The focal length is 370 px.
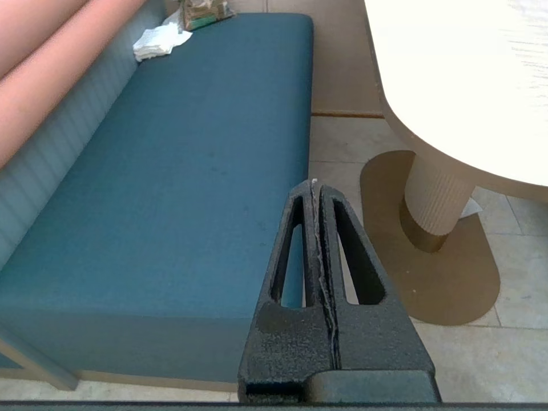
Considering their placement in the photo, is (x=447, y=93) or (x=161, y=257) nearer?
(x=447, y=93)

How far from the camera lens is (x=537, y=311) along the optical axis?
103.4 centimetres

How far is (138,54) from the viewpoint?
1.174 meters

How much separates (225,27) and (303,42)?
293mm

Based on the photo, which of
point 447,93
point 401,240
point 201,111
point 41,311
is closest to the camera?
point 447,93

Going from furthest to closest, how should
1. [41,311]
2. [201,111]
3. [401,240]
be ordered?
[401,240] → [201,111] → [41,311]

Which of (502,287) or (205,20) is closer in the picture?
(502,287)

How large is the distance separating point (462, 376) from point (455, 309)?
176 mm

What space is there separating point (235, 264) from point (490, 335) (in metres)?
0.782

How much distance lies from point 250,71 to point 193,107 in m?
0.223

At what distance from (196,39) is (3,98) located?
2.494ft

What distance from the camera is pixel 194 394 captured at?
91.5cm

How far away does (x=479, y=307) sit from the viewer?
102.4cm

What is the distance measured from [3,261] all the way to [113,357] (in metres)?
0.279

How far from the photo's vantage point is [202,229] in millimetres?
688

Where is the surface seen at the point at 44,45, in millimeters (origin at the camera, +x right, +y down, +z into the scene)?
(-428, -299, 700)

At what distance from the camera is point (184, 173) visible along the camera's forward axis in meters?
0.795

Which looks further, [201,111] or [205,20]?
[205,20]

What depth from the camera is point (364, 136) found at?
5.265 ft

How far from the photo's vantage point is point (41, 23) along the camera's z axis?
2.219ft

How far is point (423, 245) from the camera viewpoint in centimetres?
115.8

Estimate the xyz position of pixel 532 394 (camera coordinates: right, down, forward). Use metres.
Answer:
(0.638, 0.467, 0.894)

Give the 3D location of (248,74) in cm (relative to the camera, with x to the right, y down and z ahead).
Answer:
(-7.1, -37.4, 106.8)
